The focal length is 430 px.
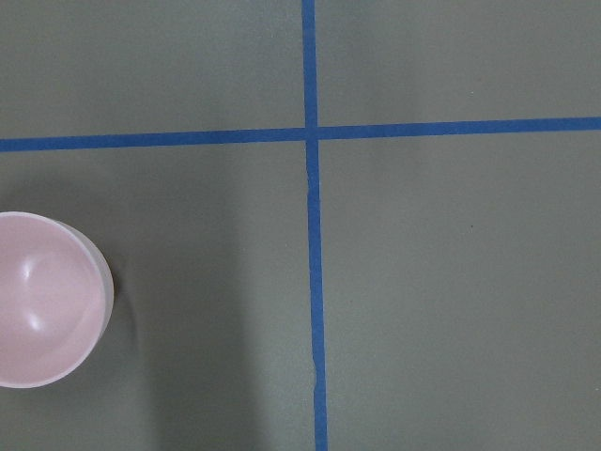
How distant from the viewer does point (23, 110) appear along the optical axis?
1.134 feet

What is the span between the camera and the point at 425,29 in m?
0.343

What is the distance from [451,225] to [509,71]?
13.0cm

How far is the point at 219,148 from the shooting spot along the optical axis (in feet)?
1.143

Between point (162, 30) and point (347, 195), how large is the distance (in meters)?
0.197

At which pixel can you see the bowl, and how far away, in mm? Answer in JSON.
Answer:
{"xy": [47, 299], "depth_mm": 349}

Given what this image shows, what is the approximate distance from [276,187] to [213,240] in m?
0.067

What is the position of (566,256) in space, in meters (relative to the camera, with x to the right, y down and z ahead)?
(0.218, 0.027, 0.354)

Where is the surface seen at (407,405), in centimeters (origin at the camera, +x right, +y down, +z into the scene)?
(8.9, 15.1, 36.1)

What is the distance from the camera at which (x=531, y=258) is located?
0.354m

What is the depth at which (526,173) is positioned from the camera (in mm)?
350

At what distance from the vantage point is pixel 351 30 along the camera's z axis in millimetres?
343

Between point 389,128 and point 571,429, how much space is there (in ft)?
0.970

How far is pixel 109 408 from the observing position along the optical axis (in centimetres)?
36.0

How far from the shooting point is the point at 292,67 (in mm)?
345
